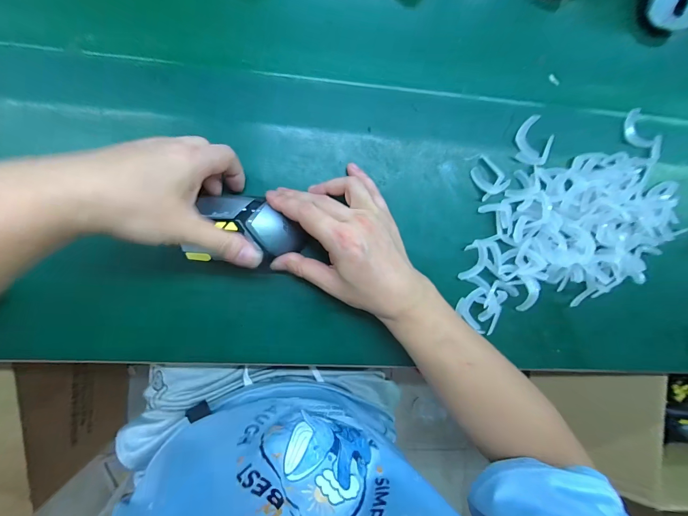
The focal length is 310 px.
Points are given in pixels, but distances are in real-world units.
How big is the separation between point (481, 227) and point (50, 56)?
0.473m

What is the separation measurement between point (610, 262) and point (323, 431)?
14.56 inches

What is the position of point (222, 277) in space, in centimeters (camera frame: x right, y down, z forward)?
(-12.4, 2.0, 31.2)

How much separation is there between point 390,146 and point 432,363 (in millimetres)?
226

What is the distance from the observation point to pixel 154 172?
0.204 m

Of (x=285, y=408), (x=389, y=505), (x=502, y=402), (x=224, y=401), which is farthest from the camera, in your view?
(x=224, y=401)

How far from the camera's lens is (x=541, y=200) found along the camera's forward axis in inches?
13.33

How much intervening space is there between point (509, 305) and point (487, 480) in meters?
0.179

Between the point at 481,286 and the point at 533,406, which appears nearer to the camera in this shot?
the point at 533,406

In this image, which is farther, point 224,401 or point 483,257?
point 224,401

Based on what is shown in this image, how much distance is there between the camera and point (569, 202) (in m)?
0.343

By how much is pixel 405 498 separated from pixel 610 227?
0.361 m

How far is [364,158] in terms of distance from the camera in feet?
1.066

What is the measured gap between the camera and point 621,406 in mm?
475

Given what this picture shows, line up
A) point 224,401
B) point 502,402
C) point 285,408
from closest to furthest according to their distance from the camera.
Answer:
point 502,402, point 285,408, point 224,401

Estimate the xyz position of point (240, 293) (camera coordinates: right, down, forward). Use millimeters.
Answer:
(-108, 37, 319)

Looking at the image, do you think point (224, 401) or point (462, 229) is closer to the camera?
point (462, 229)

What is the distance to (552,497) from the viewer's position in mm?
247

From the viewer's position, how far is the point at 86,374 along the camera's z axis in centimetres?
78.5

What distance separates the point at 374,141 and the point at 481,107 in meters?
0.129

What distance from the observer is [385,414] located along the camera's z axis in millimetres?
465

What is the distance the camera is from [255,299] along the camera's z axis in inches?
12.61

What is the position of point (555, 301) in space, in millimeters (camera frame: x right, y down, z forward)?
(247, 50, 358)
